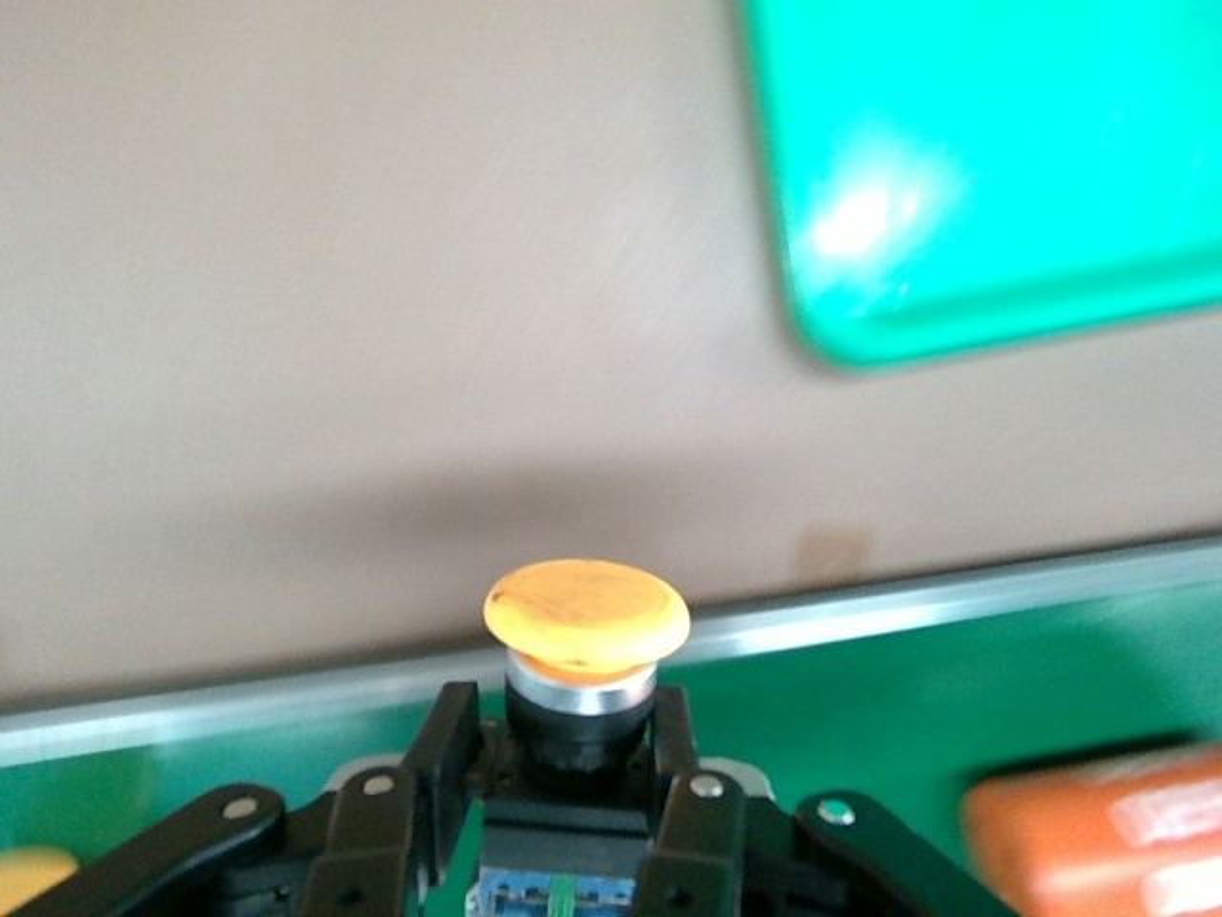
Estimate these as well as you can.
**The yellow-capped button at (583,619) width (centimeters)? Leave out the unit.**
3.7

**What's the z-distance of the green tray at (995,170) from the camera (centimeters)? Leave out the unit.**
27.0

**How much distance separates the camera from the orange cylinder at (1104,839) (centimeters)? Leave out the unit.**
22.7

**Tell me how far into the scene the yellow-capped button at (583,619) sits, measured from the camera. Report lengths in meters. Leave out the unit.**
0.132

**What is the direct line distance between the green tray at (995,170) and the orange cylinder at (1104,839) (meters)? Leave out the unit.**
0.228

